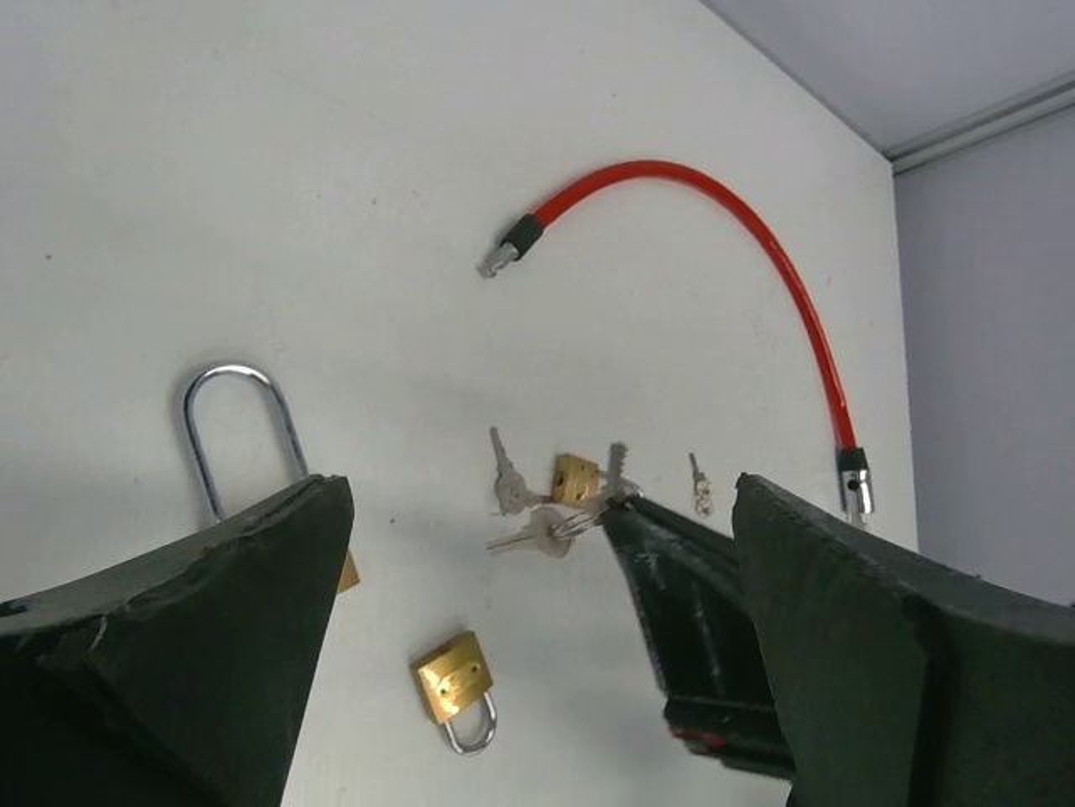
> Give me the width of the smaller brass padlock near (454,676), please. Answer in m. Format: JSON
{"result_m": 0.034}
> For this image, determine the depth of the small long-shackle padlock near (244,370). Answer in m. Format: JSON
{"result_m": 0.297}
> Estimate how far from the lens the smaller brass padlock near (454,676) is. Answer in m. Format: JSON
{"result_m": 0.329}
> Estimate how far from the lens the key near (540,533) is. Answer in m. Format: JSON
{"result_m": 0.389}
